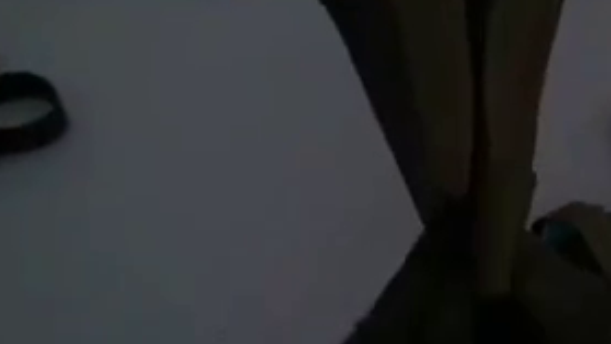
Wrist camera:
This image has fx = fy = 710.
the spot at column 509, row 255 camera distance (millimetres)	88
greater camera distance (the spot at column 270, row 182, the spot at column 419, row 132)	spot at column 270, row 182
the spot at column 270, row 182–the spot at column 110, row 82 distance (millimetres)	114
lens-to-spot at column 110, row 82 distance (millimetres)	382
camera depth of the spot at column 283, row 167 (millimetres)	331
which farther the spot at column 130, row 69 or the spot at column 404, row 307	spot at column 130, row 69
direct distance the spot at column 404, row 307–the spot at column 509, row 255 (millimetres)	20
